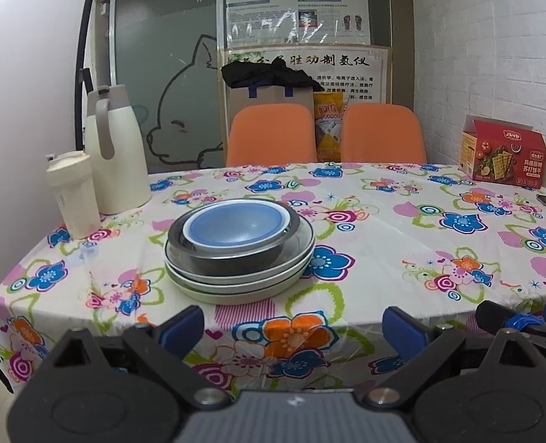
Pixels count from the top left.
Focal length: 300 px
Q1. Can you tell if point (92, 69) is closer to the camera than the spot at (409, 251)?
A1. No

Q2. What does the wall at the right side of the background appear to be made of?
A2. White-painted bricks

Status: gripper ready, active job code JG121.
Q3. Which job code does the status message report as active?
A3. JG121

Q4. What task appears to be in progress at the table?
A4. Stacking or unstacking bowls

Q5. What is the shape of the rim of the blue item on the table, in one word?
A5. Round

Q6. If I'm looking through this camera, how far away is the grey bowl at (233, 263)?
A6. 27.0 centimetres

